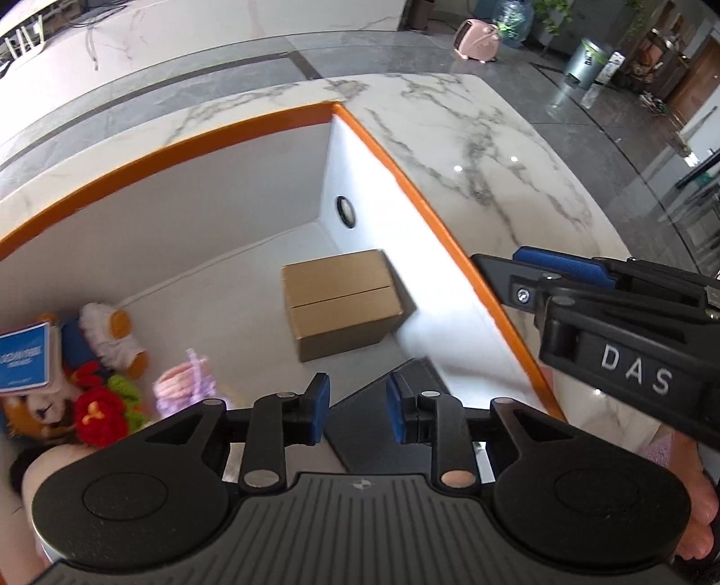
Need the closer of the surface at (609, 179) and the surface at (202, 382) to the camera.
The surface at (202, 382)
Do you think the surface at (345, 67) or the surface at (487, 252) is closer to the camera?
The surface at (487, 252)
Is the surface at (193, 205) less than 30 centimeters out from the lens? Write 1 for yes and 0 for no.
1
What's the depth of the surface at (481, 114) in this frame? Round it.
40 centimeters
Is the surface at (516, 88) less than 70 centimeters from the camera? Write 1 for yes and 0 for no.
0
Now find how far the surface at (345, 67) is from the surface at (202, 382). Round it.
135 centimeters
